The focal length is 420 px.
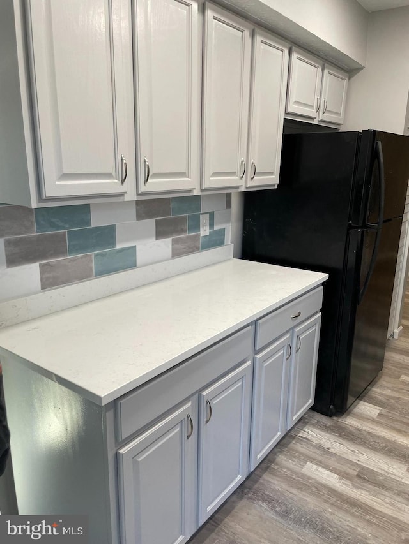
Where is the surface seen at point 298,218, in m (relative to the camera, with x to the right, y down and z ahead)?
(0.54, -0.31, 2.39)

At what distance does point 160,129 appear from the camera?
1540 millimetres

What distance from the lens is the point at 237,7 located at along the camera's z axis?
1773mm

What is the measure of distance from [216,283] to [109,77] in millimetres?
1044

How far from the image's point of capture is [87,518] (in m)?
1.25

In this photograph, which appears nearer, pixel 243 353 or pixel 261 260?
pixel 243 353

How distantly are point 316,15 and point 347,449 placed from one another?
2269 millimetres

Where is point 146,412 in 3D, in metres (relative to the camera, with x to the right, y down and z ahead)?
(-0.17, 0.41, 1.21)

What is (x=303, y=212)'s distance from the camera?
2365mm

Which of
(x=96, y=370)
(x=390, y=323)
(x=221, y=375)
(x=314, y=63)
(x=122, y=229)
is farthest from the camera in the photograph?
(x=390, y=323)

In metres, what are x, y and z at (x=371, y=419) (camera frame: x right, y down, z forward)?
(1.00, 0.89, 2.49)

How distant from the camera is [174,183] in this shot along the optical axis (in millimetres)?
1655

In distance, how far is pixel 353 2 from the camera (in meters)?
2.56

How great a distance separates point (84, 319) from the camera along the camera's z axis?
5.08 feet

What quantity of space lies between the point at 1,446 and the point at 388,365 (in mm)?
2853

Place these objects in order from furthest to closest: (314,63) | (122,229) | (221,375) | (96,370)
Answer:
(314,63), (122,229), (221,375), (96,370)

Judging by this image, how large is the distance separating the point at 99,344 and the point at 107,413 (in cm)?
30

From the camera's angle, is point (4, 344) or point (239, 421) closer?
point (4, 344)

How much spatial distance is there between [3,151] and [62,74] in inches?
11.2

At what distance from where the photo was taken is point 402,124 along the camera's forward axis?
9.21 feet

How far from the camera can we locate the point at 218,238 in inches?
96.1

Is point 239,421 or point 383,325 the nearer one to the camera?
point 239,421

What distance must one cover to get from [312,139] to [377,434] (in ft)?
5.55
